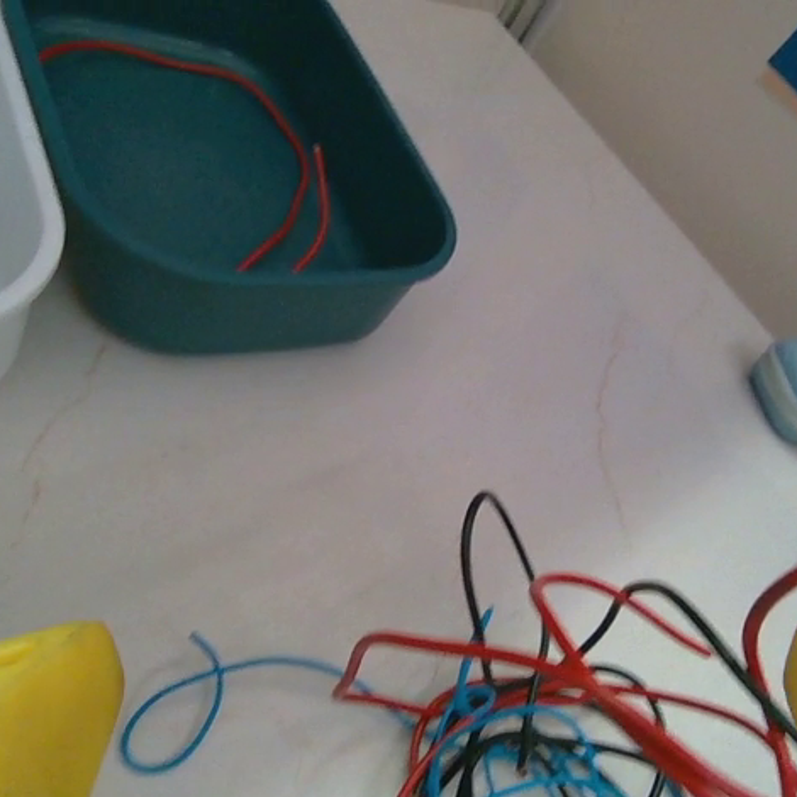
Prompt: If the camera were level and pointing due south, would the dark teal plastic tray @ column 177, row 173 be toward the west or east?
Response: East.

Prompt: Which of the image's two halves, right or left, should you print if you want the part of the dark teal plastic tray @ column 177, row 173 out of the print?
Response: Right.

